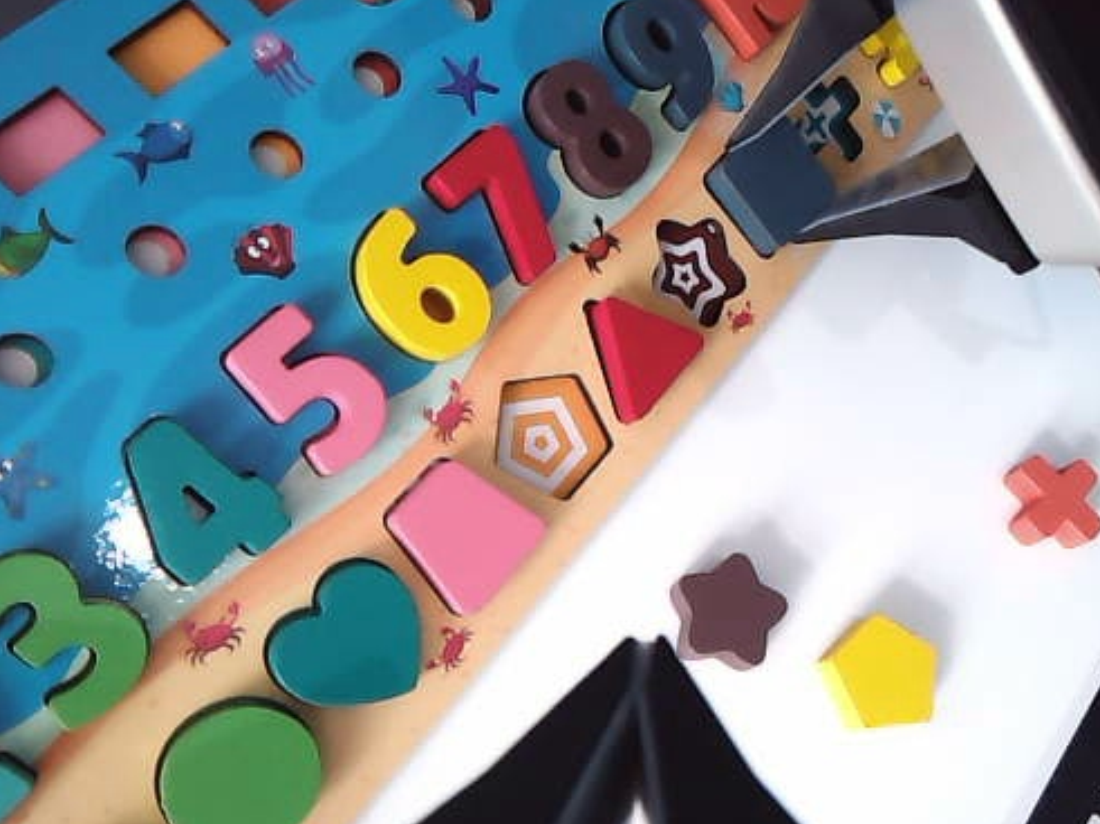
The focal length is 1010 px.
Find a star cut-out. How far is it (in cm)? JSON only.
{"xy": [697, 269], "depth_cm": 32.1}
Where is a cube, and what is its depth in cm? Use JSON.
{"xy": [767, 184], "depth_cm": 32.3}
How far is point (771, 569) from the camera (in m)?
0.31
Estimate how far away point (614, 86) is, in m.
0.31
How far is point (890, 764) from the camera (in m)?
0.31
